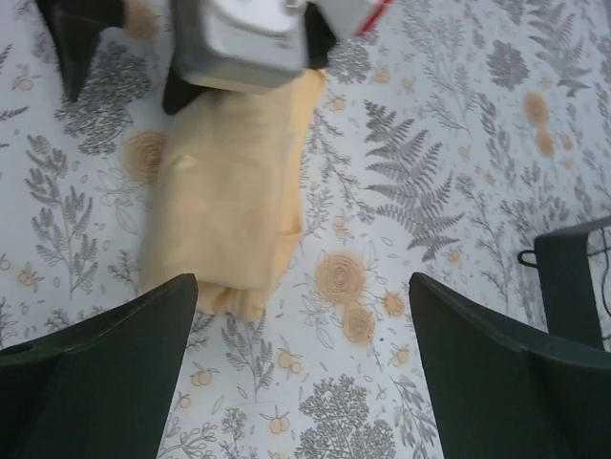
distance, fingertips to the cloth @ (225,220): 87 mm
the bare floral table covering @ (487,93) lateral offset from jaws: right: 195 mm
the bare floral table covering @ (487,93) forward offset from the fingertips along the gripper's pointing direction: 291 mm
